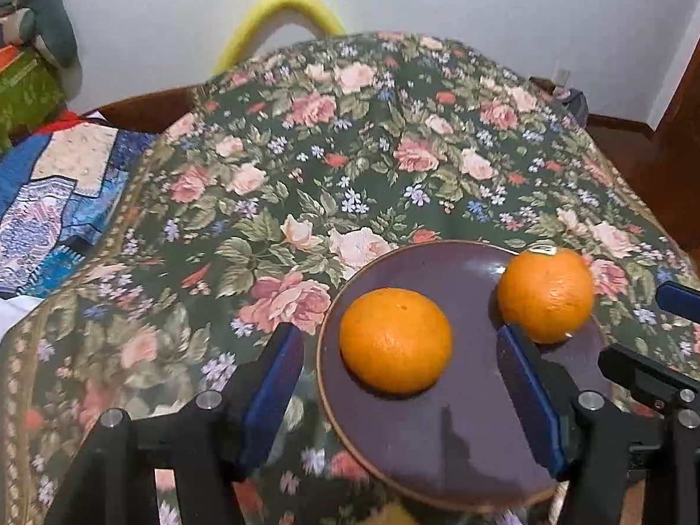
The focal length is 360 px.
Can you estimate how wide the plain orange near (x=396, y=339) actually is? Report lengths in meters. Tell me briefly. The plain orange near (x=396, y=339) has a width of 0.062 meters.
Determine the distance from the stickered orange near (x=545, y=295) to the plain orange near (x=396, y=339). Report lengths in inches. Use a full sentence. In the real scene, the stickered orange near (x=545, y=295) and the plain orange near (x=396, y=339) are separated by 3.8 inches, point to point.
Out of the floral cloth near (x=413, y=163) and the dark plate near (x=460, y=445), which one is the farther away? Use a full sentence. Of the floral cloth near (x=413, y=163) and the dark plate near (x=460, y=445), the camera is farther from the floral cloth.
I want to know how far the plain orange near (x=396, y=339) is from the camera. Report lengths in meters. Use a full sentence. The plain orange near (x=396, y=339) appears at a camera distance of 0.180 meters.
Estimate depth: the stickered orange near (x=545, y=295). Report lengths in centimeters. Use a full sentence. The range from the camera to the stickered orange near (x=545, y=295) is 20.7 centimeters.
